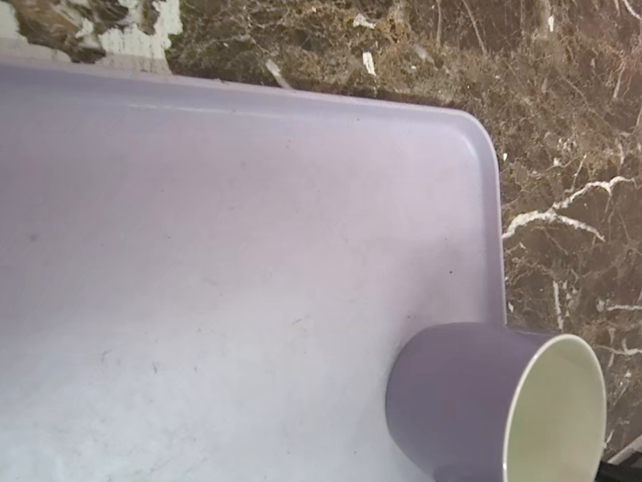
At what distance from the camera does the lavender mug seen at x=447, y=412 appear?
20.5 centimetres

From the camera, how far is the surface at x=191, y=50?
20.7 centimetres

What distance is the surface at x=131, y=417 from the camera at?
19.1 centimetres

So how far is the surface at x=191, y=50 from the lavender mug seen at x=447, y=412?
18.3 centimetres

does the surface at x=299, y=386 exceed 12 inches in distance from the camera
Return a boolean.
false

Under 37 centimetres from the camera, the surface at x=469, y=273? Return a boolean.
true

